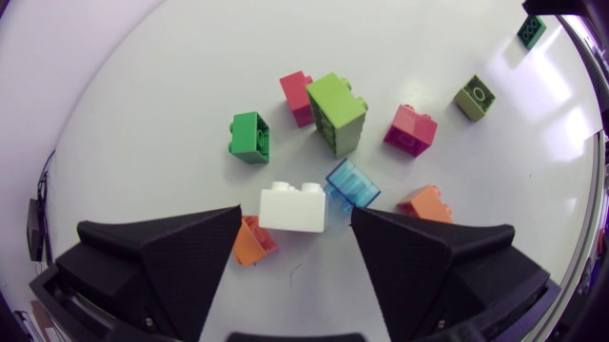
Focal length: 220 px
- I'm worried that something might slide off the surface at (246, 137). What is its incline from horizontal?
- 1°
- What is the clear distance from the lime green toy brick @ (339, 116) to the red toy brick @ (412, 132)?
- 0.9 inches
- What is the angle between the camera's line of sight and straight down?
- 14°
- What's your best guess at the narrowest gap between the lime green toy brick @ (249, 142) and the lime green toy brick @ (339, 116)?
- 1.6 inches
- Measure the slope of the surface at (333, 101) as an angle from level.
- 1°
